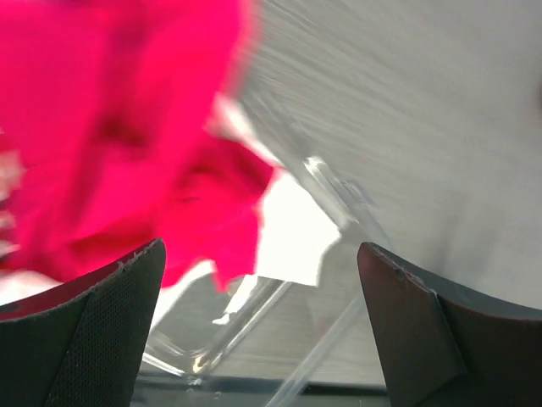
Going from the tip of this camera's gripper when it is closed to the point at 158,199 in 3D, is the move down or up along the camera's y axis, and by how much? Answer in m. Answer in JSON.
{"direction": "up", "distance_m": 0.023}

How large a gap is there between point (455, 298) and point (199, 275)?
317 millimetres

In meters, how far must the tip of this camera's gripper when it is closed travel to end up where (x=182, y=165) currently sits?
0.136

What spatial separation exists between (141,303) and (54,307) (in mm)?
46

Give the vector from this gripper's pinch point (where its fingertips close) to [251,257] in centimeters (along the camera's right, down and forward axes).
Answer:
(-1.9, 3.8, 21.5)

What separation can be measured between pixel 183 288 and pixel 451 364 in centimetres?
32.3

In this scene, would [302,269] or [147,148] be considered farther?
[302,269]

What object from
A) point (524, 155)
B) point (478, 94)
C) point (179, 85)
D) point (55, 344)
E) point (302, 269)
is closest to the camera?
point (55, 344)

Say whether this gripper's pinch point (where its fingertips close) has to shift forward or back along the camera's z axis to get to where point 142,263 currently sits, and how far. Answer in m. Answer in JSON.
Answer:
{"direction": "back", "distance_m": 0.030}

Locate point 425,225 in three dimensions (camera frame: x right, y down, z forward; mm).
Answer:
(221, 28, 477)

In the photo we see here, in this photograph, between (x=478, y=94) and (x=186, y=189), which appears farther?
(x=478, y=94)

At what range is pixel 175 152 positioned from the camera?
0.252m

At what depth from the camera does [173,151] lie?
25.2 cm

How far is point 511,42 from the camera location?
1.550 feet

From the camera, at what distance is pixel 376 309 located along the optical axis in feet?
0.407

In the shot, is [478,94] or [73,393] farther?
[478,94]

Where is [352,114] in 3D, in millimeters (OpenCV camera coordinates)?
(98, -109, 400)

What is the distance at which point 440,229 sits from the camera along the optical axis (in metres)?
0.489

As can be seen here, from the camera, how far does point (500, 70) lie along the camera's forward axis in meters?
0.476

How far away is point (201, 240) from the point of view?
300mm

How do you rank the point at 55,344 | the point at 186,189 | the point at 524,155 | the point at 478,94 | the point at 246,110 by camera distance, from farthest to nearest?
the point at 524,155, the point at 478,94, the point at 246,110, the point at 186,189, the point at 55,344

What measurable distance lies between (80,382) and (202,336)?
0.323 metres

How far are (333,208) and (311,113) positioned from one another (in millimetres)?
118

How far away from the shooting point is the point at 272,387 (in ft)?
1.417

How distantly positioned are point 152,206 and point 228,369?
0.805ft

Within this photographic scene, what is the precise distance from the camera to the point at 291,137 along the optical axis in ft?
1.239

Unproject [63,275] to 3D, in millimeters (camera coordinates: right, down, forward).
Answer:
(-169, 57, 268)
